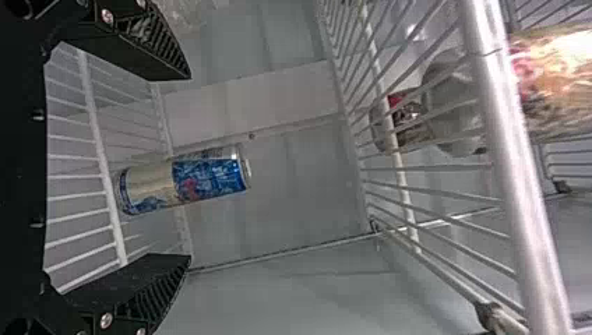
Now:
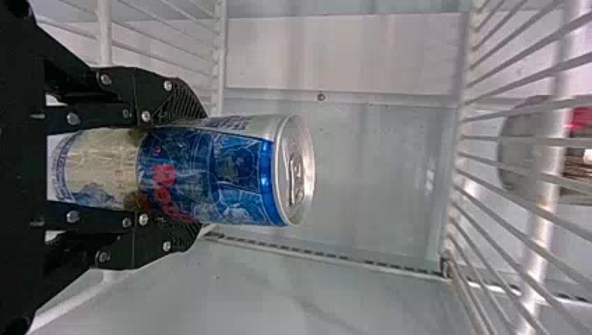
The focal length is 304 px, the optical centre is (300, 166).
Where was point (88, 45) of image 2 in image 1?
hidden
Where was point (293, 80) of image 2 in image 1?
[228, 128]
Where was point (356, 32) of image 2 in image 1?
[264, 85]
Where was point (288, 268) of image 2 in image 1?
[266, 266]
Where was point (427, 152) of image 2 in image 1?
[337, 153]
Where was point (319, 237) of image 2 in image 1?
[281, 242]
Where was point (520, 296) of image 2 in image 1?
[402, 199]
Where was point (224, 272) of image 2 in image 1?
[218, 284]
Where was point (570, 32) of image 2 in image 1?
[374, 64]
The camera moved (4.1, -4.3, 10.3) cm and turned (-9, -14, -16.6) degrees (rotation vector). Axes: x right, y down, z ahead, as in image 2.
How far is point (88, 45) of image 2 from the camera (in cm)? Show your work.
In image 1: hidden, so can't triangulate
Depth ≈ 41.6 cm
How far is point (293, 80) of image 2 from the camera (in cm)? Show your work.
In image 1: (228, 128)
Lens distortion: small
With the camera's turn undone = (228, 128) rotated by (9, 14, 16.6) degrees = (322, 71)
Disparity in x = 322 − 293 = 29 px
Pixels from centre = 322 − 300 = 22 px
Depth = (focal length × move right − pixels from centre × move ahead) ÷ disparity = (304 × 4.1 − 22 × 10.3) ÷ 29 = (1246.4 − 226.6) ÷ 29 = 1019.8 ÷ 29 = 35.2 cm
